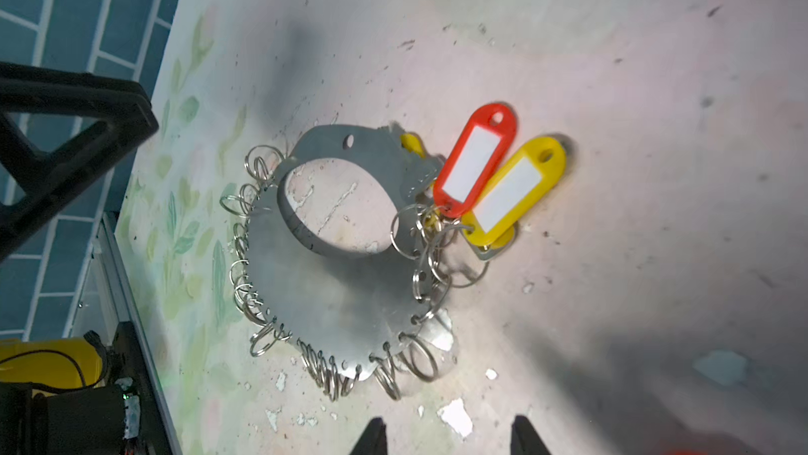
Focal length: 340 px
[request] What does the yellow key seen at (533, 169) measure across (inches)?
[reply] 0.7 inches
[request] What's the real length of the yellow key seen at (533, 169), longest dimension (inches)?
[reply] 1.9 inches
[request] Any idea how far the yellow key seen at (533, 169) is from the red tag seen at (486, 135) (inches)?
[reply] 1.1 inches
